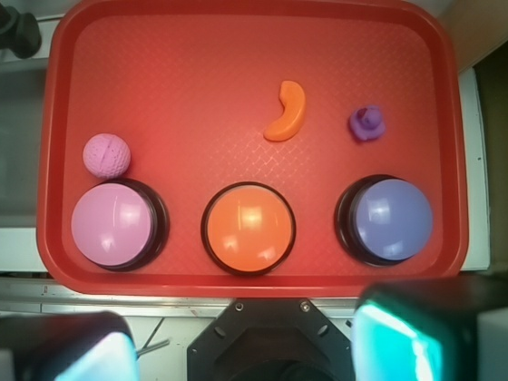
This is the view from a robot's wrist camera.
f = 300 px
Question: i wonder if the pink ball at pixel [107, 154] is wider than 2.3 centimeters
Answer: Yes

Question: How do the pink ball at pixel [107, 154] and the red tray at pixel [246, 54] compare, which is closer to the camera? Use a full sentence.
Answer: Weighing the pink ball at pixel [107, 154] against the red tray at pixel [246, 54] for camera distance, the nearer is the pink ball.

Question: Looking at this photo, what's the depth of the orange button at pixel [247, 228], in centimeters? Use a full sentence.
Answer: In this image, the depth of the orange button at pixel [247, 228] is roughly 25.0 centimeters.

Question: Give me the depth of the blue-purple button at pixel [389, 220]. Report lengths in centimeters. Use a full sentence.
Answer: The camera is separated from the blue-purple button at pixel [389, 220] by 25.6 centimeters.

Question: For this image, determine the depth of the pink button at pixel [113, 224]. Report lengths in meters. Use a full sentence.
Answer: In camera coordinates, the pink button at pixel [113, 224] has a depth of 0.247 meters.

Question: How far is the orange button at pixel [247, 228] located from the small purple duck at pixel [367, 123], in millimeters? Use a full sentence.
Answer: Taking depth into account, the orange button at pixel [247, 228] and the small purple duck at pixel [367, 123] are 149 millimeters apart.

